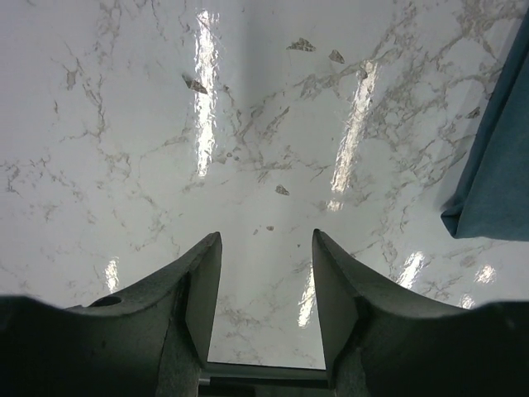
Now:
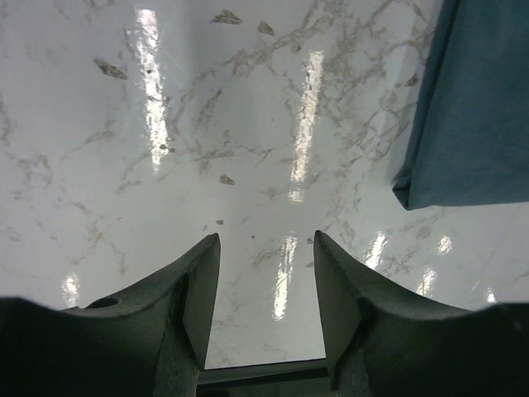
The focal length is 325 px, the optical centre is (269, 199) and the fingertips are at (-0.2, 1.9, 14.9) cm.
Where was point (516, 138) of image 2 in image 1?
out of view
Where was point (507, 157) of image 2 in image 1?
out of view
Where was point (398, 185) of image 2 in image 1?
[447, 213]
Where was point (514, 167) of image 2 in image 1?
out of view
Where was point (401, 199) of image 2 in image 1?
[449, 227]
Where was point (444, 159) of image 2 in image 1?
[499, 192]
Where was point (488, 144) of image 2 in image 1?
out of view
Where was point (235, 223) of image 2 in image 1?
[284, 231]
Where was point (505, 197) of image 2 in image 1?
out of view
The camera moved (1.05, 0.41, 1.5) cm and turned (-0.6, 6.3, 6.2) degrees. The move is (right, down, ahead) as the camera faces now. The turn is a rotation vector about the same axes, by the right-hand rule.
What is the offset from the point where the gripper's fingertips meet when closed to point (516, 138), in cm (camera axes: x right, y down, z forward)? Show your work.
In image 1: out of view, so can't triangulate
Depth ~ 19.9 cm
Right of the camera ~ 15.4 cm
Down from the camera ~ -3.8 cm
Offset = (right, down, depth) - fingertips = (15.4, -3.8, 19.9) - (-0.2, 1.9, 14.9) = (15.6, -5.7, 5.0) cm
Between the fingers? no
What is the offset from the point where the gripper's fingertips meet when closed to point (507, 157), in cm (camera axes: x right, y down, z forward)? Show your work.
In image 1: out of view, so can't triangulate
Depth ~ 20.3 cm
Right of the camera ~ 15.1 cm
Down from the camera ~ -2.7 cm
Offset = (right, down, depth) - fingertips = (15.1, -2.7, 20.3) - (-0.2, 1.9, 14.9) = (15.3, -4.6, 5.4) cm
Between the fingers? no
